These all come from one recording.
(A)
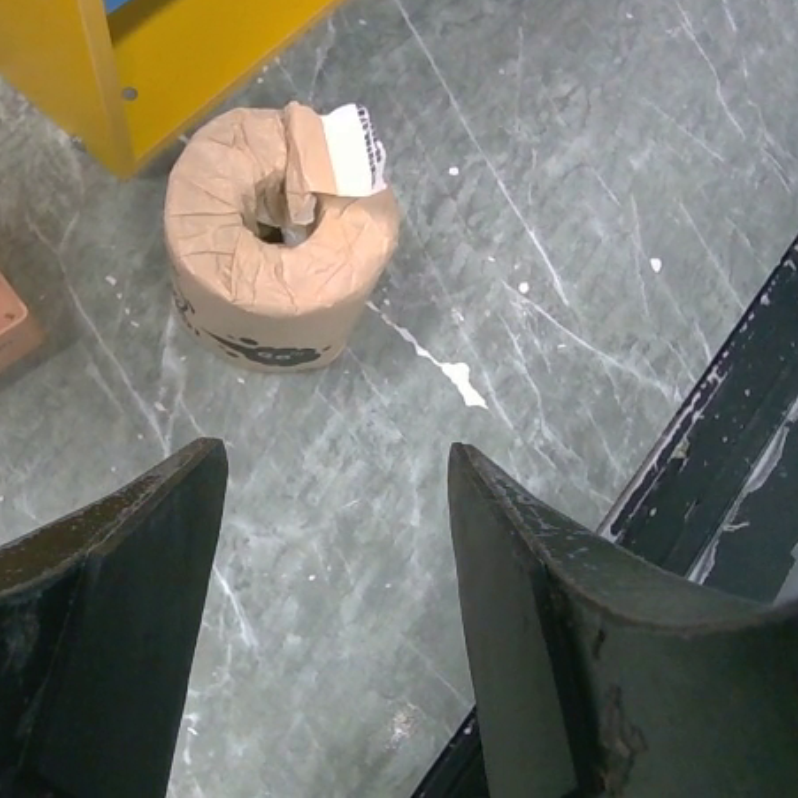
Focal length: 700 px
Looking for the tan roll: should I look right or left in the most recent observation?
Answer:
left
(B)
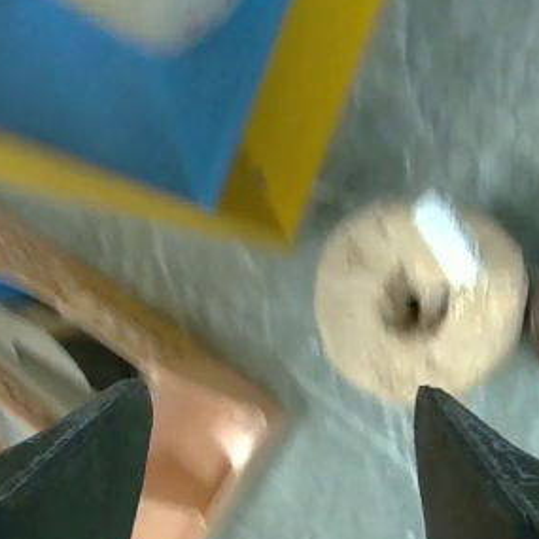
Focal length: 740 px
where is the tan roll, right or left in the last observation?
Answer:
right
